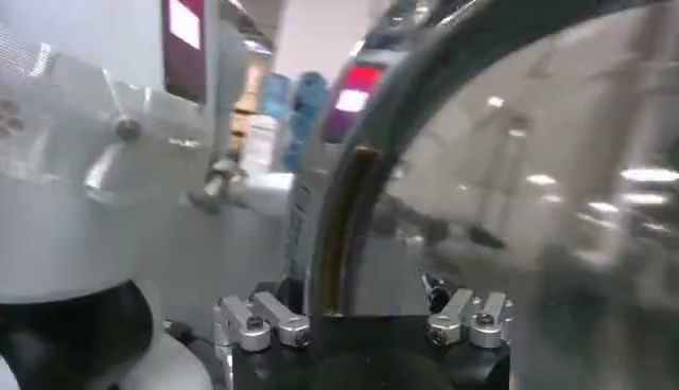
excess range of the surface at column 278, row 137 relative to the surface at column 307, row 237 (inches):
44.0
